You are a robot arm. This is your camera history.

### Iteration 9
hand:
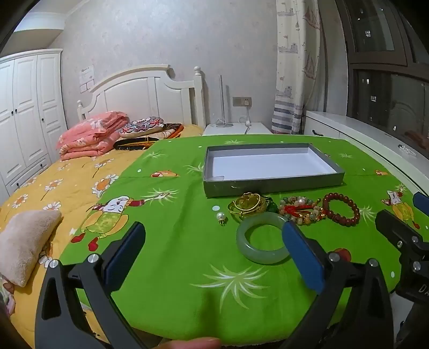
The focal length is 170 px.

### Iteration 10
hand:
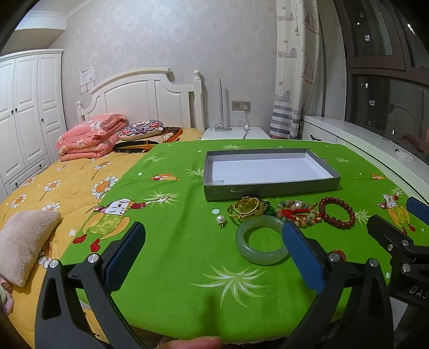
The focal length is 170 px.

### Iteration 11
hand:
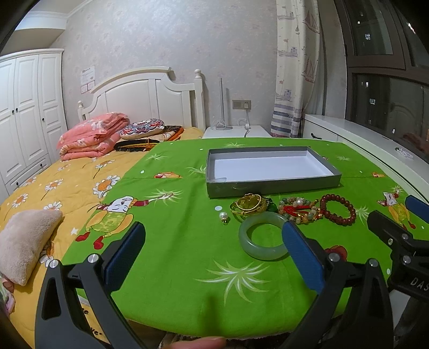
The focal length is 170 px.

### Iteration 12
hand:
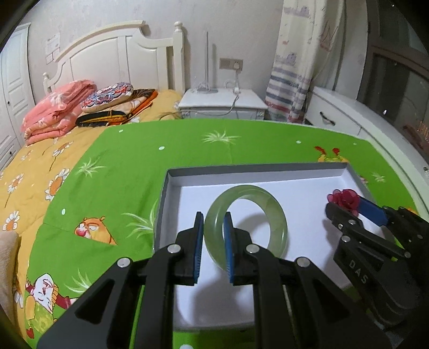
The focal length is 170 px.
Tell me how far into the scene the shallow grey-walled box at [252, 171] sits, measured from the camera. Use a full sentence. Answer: From where the picture was taken, the shallow grey-walled box at [252, 171] is about 0.212 metres away.
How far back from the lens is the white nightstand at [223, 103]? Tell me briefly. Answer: The depth of the white nightstand at [223, 103] is 0.891 metres.
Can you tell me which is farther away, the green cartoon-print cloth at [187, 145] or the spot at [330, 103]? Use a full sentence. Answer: Of the green cartoon-print cloth at [187, 145] and the spot at [330, 103], the one sitting further away is the spot at [330, 103].
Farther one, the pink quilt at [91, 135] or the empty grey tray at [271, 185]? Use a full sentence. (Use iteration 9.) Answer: Of the pink quilt at [91, 135] and the empty grey tray at [271, 185], the more distant from the viewpoint is the pink quilt.
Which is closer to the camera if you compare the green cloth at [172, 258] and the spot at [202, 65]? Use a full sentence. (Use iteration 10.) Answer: Between the spot at [202, 65] and the green cloth at [172, 258], the nearer to the camera turns out to be the green cloth at [172, 258].
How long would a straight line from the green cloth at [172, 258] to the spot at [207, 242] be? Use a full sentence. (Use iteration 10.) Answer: As the crow flies, the green cloth at [172, 258] to the spot at [207, 242] is 0.055 metres.
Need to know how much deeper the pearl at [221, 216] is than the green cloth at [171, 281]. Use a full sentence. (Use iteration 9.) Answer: Taking the green cloth at [171, 281] as the reference, the pearl at [221, 216] is farther away by 0.079 metres.
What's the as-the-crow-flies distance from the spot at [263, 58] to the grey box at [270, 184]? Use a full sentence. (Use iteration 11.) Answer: The actual distance between the spot at [263, 58] and the grey box at [270, 184] is close to 1.466 metres.
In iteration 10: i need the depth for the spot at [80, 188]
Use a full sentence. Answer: The spot at [80, 188] has a depth from the camera of 0.685 metres.
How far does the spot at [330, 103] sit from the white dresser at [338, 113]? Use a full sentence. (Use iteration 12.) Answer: The distance of the white dresser at [338, 113] from the spot at [330, 103] is about 0.071 metres.
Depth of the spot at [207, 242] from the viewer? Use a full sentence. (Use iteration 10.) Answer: As far as I can tell, the spot at [207, 242] is 0.218 metres from the camera.
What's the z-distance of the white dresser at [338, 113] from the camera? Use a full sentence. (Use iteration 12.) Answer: The picture puts the white dresser at [338, 113] at a depth of 0.518 metres.
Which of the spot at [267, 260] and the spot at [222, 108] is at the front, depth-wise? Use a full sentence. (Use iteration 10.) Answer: Depth-wise, of the spot at [267, 260] and the spot at [222, 108], the nearer is the spot at [267, 260].
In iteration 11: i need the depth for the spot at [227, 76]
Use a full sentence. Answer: The spot at [227, 76] lies at roughly 1.310 metres from the camera.
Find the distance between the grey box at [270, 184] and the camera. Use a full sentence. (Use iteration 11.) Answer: In camera coordinates, the grey box at [270, 184] has a depth of 0.287 metres.
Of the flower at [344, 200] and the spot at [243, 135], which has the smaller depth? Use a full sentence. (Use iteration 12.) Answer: Comparing the flower at [344, 200] with the spot at [243, 135], the nearer to the camera is the flower at [344, 200].
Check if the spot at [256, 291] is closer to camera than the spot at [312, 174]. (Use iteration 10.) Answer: Yes.
